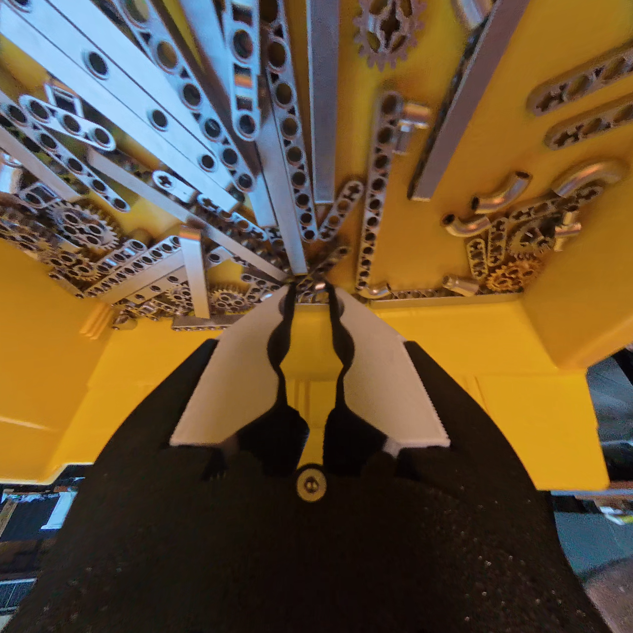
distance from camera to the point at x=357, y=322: 10.5 cm
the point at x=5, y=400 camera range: 12.6 cm
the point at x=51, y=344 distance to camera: 14.4 cm
